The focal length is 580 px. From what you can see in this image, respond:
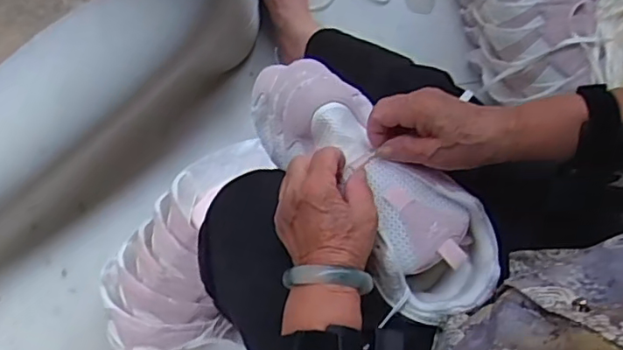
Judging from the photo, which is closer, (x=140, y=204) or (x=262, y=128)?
(x=262, y=128)

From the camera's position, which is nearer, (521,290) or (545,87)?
(521,290)

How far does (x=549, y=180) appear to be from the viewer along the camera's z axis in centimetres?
47.3

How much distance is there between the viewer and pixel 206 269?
0.553m

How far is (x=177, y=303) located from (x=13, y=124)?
0.307 m

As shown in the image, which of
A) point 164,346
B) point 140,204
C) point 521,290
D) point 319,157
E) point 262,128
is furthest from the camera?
point 140,204

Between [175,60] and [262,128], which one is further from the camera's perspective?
[175,60]

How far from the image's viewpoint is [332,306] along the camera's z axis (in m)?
0.401

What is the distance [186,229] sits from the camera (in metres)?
0.697

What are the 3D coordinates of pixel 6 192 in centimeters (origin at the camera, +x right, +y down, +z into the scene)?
(-40.6, 2.3, 77.7)

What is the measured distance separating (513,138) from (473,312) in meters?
0.143

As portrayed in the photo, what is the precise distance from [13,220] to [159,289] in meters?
0.258

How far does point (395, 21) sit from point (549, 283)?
2.435ft

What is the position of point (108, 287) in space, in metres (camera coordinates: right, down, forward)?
(-0.268, 0.149, 0.772)

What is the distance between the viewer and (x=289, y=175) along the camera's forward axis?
0.471m

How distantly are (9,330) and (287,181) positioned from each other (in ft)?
1.964

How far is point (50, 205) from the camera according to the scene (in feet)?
2.701

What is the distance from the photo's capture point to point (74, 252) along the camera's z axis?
0.879m

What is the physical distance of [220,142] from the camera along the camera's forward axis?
98.0cm

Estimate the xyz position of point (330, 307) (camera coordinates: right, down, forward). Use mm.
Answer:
(13, 91, 401)

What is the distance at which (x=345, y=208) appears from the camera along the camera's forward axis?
43.3cm

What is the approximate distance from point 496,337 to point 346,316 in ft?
0.355

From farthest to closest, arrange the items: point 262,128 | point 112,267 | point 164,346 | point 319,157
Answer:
point 112,267 → point 164,346 → point 262,128 → point 319,157
